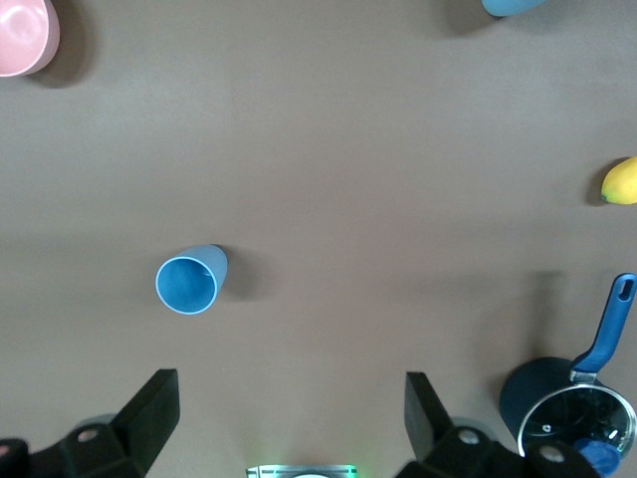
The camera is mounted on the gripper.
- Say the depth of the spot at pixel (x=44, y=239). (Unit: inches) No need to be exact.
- About 23in
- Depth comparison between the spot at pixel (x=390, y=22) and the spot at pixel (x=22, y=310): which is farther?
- The spot at pixel (x=22, y=310)
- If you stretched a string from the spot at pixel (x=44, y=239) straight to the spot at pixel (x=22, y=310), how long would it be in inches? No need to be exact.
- About 5in
